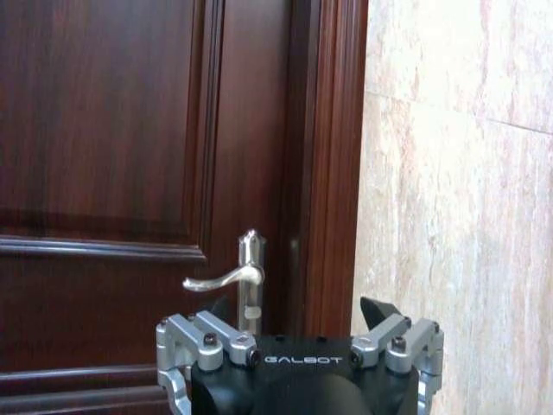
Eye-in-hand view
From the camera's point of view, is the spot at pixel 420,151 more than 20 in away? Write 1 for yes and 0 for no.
0
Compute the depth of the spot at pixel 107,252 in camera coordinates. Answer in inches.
15.3 in
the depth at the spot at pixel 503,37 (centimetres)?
46.5 cm
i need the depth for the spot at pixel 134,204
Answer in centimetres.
40.3 cm
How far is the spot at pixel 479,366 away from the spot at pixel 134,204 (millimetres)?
566 mm
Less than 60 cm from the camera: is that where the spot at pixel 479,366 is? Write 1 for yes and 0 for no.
1
